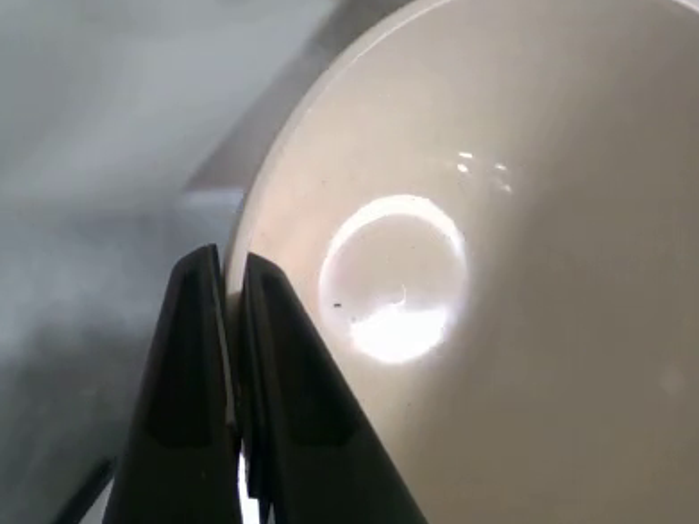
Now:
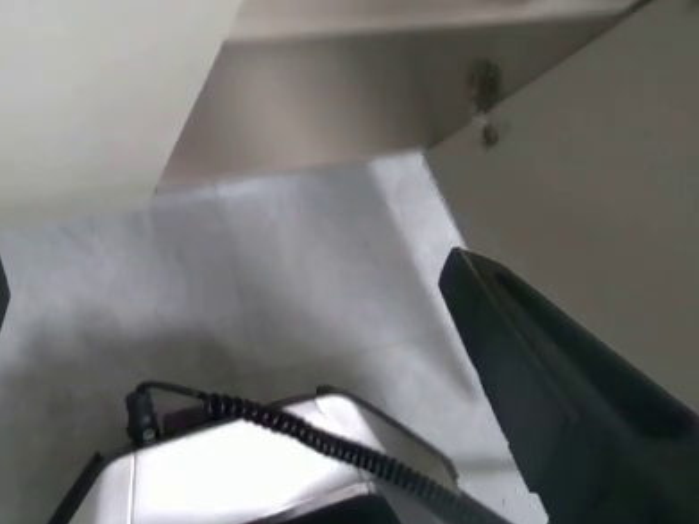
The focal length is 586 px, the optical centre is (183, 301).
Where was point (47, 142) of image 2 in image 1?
[82, 149]
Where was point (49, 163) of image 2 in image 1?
[78, 167]
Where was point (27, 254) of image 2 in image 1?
[35, 251]
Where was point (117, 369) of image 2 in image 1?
[118, 367]
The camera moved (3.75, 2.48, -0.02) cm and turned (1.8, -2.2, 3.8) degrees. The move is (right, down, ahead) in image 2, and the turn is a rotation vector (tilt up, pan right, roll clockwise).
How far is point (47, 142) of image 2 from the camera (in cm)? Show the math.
Same point in image 1: (82, 149)
Lens distortion: small
Corrected for the turn = (82, 149) rotated by (-1.8, 2.2, -3.8) degrees = (97, 176)
Shift in x = 97 - 47 = 50 px
Pixels from centre = 97 - 183 = -86 px
Depth = (focal length × move right - pixels from centre × move ahead) / shift = (586 × 3.75 - (-86) × (-0.02)) / 50 = (2197.5 - 1.72) / 50 = 2195.78 / 50 = 43.9 cm
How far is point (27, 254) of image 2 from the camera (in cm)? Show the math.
Same point in image 1: (35, 251)
Lens distortion: small
Corrected for the turn = (35, 251) rotated by (-1.8, 2.2, -3.8) degrees = (57, 279)
Shift in x = 57 - 27 = 30 px
Pixels from centre = 57 - 183 = -126 px
Depth = (focal length × move right - pixels from centre × move ahead) / shift = (586 × 3.75 - (-126) × (-0.02)) / 30 = (2197.5 - 2.52) / 30 = 2194.98 / 30 = 73.2 cm
